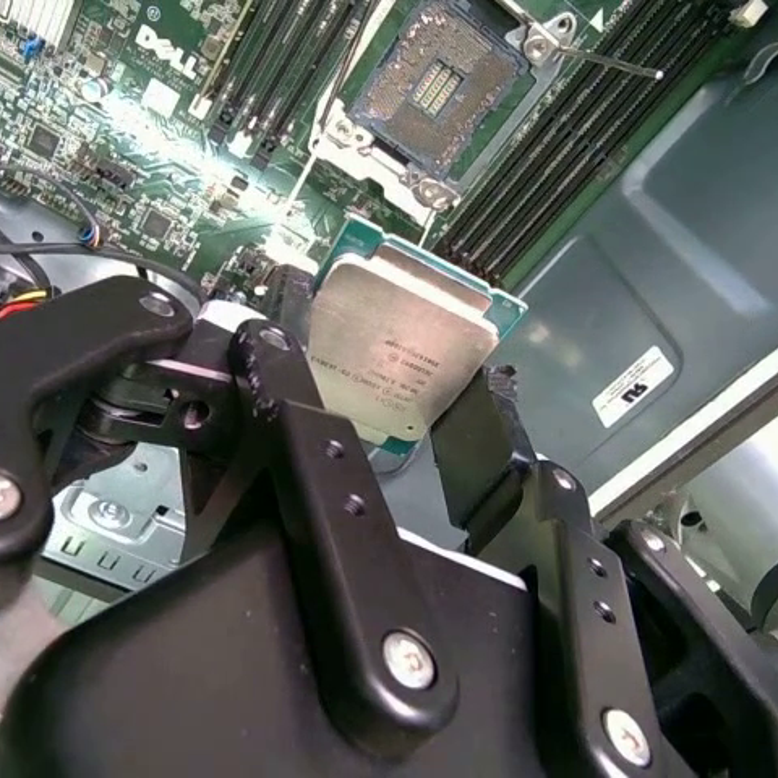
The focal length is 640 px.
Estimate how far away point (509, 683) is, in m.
0.076
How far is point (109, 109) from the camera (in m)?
0.273
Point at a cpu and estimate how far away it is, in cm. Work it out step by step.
Position in the image: (414, 326)
Opposite edges: (311, 300), (467, 383)
Apparent span = √((467 - 311)² + (383 - 300)²) = 177 px
Physical span ≈ 4.3 cm
Depth = focal length · physical span / apparent span = 640 · 4.3 / 177 = 15.5 cm
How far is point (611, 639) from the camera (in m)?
0.081
